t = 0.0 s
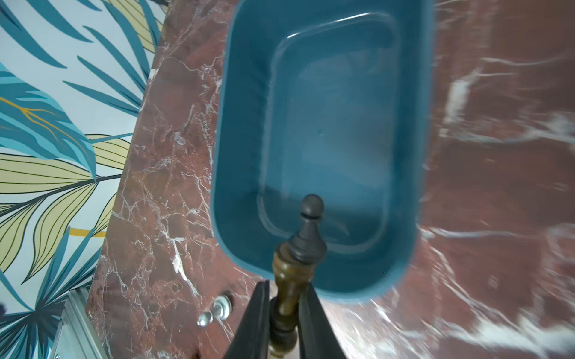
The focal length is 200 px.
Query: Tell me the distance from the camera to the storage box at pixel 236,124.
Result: 0.206 meters or so.
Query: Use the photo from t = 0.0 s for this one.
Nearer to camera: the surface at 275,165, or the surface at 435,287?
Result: The surface at 435,287 is closer to the camera.
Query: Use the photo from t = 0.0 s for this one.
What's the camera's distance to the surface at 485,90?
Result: 0.155 meters.
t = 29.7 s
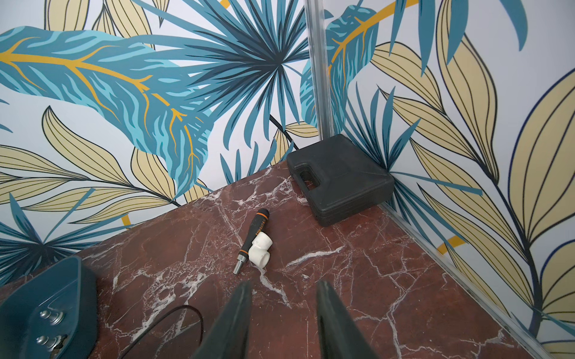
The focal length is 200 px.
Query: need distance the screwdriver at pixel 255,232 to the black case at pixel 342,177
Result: They're about 0.239 meters apart.
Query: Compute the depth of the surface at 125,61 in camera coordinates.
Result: 0.443 meters.
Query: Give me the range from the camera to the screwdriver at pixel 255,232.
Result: It's roughly 0.472 meters from the lens.
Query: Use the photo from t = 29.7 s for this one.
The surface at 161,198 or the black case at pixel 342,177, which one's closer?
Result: The closer one is the black case at pixel 342,177.
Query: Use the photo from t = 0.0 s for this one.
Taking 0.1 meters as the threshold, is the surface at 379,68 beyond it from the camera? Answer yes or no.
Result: Yes.
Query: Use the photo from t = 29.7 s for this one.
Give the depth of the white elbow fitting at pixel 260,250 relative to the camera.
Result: Roughly 0.430 meters.
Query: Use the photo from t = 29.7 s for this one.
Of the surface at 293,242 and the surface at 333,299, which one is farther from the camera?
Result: I think the surface at 293,242.
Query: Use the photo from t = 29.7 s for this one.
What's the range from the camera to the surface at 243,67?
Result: Around 0.531 meters.
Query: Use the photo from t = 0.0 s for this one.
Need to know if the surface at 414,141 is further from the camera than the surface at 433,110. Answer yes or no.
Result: No.
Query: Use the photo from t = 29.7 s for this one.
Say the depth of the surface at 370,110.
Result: Roughly 0.458 meters from the viewpoint.
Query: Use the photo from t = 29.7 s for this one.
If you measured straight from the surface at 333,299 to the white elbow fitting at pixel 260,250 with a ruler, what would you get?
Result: About 0.370 meters.
